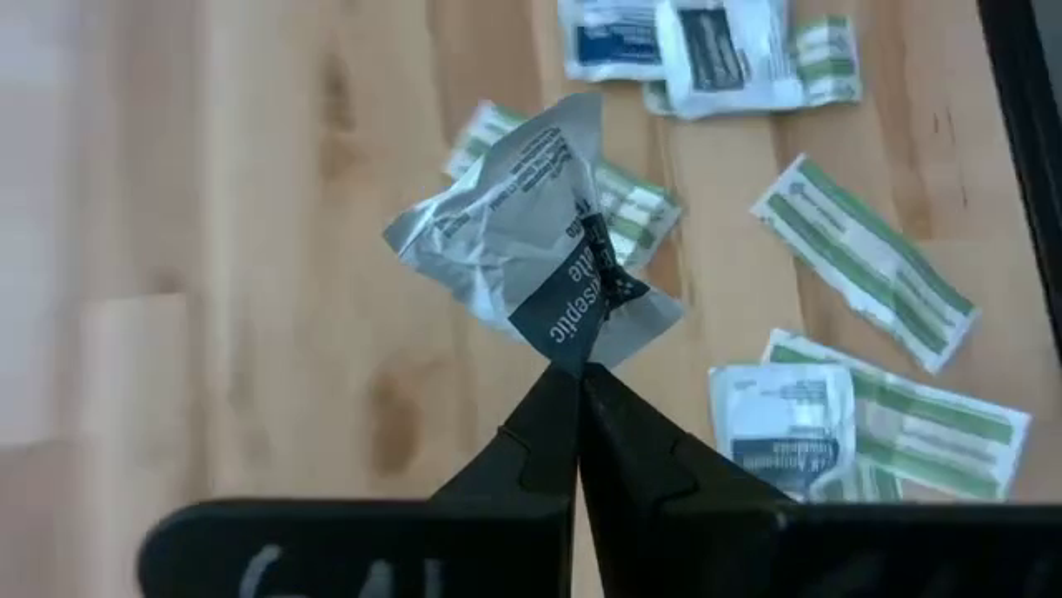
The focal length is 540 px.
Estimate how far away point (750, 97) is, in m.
0.204
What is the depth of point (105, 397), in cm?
19.3
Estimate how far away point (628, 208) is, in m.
0.201
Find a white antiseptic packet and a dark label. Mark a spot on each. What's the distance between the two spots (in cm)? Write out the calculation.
White antiseptic packet: at (503, 238), depth ≈ 9.5 cm
Dark label: at (706, 25), depth ≈ 20.8 cm
Gap in the image plane ≈ 12.0 cm
Depth gap = 20.8 - 9.5 = 11.3 cm
Straight-line distance = √(gap in the image plane² + depth gap²) = √(12.0² + 11.3²) = 16.5 cm
